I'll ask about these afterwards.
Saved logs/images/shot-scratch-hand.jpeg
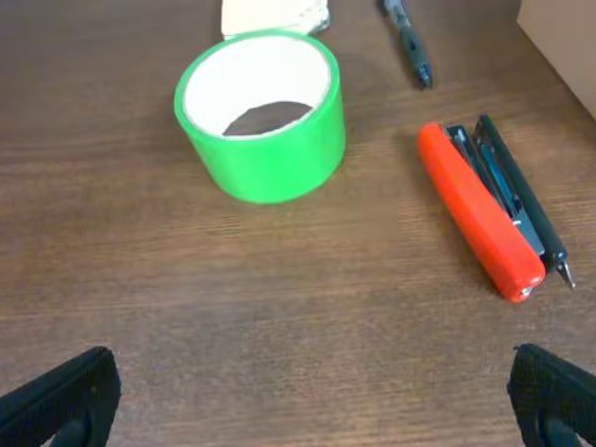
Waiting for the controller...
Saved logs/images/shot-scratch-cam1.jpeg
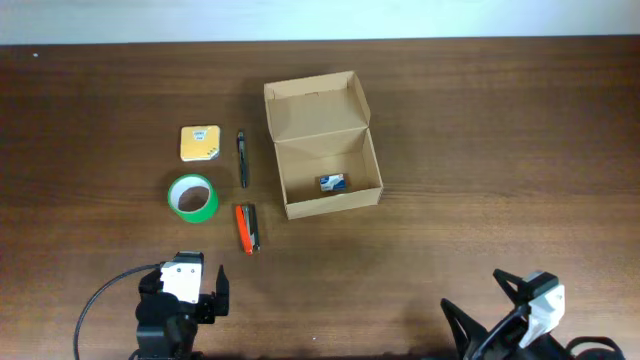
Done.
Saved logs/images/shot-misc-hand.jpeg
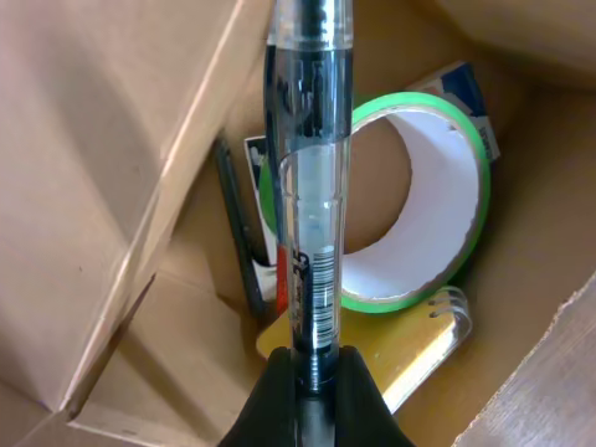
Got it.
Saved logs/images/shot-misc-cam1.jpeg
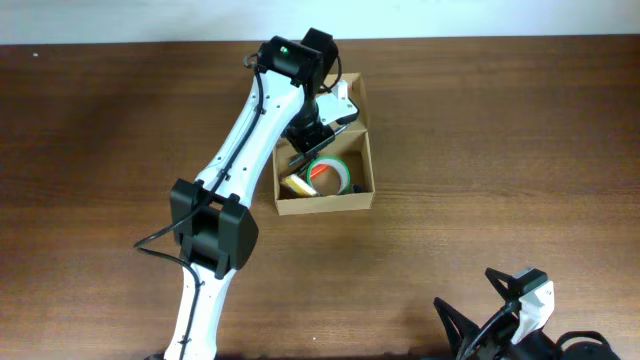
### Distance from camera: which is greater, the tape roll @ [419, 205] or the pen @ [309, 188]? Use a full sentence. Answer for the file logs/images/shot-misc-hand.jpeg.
Of the pair the tape roll @ [419, 205] and the pen @ [309, 188], the one farther out is the tape roll.

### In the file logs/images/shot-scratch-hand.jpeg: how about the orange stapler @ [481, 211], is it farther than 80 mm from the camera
Yep

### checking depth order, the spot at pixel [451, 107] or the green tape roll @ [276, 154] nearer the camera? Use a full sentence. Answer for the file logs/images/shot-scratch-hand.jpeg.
The nearer to the camera, of the spot at pixel [451, 107] and the green tape roll @ [276, 154], is the green tape roll @ [276, 154].

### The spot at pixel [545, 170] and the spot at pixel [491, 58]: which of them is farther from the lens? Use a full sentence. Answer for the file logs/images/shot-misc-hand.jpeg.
Depth comparison of the spot at pixel [545, 170] and the spot at pixel [491, 58]: the farther is the spot at pixel [491, 58].

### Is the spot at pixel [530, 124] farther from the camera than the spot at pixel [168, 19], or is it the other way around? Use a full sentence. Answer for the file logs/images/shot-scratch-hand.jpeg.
Of the spot at pixel [530, 124] and the spot at pixel [168, 19], the one with the larger depth is the spot at pixel [168, 19].

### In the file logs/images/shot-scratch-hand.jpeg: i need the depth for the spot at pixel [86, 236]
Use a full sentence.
From the look of it, the spot at pixel [86, 236] is 245 mm from the camera.

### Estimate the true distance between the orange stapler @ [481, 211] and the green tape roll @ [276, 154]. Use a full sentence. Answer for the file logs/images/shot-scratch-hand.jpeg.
The green tape roll @ [276, 154] lies at a distance from the orange stapler @ [481, 211] of about 102 mm.

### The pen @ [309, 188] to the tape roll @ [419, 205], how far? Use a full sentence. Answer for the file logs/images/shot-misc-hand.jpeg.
A string stretched from the pen @ [309, 188] to the tape roll @ [419, 205] would measure 148 mm.

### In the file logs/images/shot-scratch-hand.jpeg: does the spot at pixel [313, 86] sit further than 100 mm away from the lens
Yep

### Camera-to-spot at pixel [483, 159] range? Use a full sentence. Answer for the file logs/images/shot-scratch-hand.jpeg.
From where the picture was taken, the spot at pixel [483, 159] is about 210 mm away.

